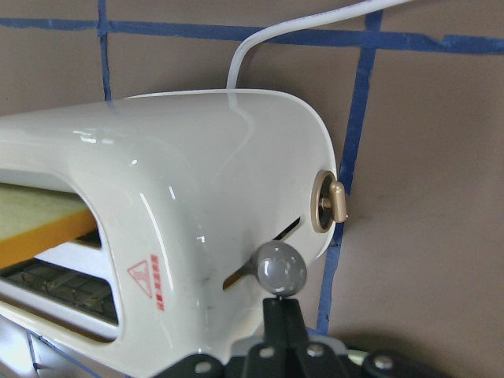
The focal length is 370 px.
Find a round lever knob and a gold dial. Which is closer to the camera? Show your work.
Round lever knob: at (281, 268), depth ≈ 15.3 cm
Gold dial: at (328, 203), depth ≈ 22.7 cm
Depths: 15.3 < 22.7
Answer: round lever knob
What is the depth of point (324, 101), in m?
0.254
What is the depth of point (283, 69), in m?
0.262
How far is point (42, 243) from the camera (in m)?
0.163
